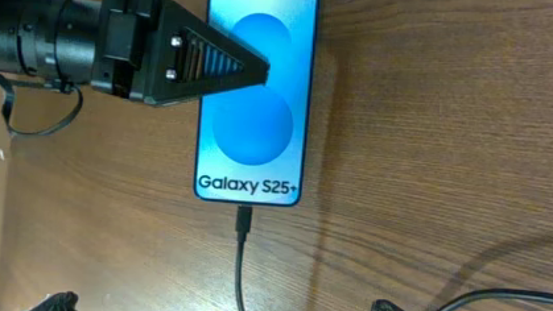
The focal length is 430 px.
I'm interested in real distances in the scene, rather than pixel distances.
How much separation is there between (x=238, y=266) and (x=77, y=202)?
13.94 inches

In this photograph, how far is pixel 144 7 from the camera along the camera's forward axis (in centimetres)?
23.7

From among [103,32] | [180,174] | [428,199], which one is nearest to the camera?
[103,32]

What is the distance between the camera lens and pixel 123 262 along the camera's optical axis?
1.591ft

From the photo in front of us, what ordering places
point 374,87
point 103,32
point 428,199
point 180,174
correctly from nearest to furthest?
point 103,32
point 428,199
point 374,87
point 180,174

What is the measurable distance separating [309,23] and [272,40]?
0.027 m

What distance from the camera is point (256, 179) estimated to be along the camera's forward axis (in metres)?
0.298

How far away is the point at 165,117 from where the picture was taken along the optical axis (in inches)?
17.71

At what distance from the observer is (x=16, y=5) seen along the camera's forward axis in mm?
232

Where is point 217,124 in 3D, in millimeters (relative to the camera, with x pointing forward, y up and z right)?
(292, 21, -41)

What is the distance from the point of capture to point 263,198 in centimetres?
30.0

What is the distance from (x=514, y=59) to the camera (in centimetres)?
23.9

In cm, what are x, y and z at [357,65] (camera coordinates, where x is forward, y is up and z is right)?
(30.1, 6.1, 5.4)

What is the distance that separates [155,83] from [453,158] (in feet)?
0.586

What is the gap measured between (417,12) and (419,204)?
0.387 ft

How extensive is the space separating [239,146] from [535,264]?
0.178 meters

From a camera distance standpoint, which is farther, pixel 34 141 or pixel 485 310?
pixel 34 141

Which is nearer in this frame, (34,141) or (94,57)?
(94,57)

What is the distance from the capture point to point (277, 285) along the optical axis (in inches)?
13.05

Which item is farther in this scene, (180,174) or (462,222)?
(180,174)

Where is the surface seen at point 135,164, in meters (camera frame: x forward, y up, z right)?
(0.485, -0.010, -0.165)

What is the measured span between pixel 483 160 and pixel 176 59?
18.4cm

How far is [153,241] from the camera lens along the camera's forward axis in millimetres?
448
